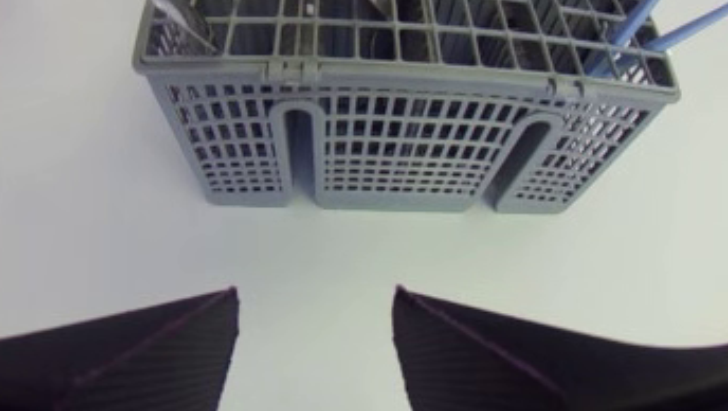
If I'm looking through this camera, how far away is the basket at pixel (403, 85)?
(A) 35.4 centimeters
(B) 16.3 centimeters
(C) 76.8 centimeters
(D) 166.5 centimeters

B

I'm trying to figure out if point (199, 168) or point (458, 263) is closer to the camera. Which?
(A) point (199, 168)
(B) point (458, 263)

A

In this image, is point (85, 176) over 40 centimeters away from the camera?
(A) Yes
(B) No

B

